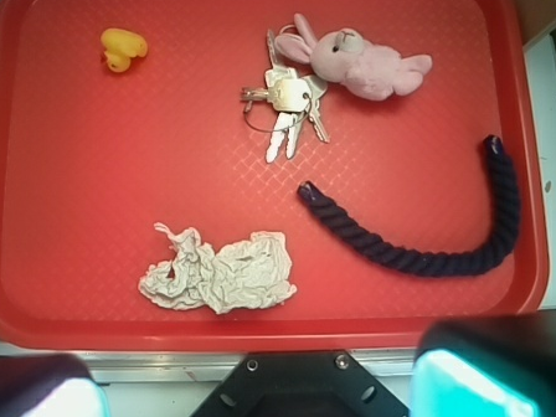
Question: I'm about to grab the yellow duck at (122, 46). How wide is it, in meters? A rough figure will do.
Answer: roughly 0.03 meters

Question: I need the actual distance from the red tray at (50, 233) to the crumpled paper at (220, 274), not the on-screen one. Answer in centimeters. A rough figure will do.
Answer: About 13 centimeters.

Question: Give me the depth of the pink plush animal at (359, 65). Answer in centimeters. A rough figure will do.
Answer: 27 centimeters, roughly.

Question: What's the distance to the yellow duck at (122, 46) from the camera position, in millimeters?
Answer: 292 millimeters.

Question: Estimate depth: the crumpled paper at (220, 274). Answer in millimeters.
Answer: About 260 millimeters.

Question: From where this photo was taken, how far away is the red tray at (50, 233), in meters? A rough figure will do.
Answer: Roughly 0.29 meters from the viewpoint.

